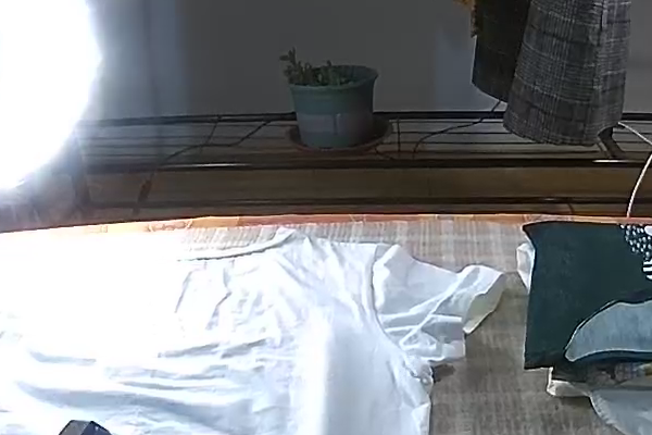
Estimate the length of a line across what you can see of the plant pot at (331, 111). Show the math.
Real size ≈ 12.8 cm
Opposite edges: (296, 117), (371, 104)
Size in pixels = sqrt((371 - 296)^2 + (117 - 104)^2) = 76 px
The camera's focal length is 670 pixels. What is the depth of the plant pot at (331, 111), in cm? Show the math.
Depth = focal length * real size / size in pixels = 670 * 12.8 / 76 = 112.8 cm
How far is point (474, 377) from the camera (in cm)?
48.9
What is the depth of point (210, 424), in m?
0.448
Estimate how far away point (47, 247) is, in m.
0.675
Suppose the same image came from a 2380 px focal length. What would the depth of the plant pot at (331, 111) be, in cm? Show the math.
Depth = focal length * real size / size in pixels = 2380 * 12.8 / 76 = 400.8 cm
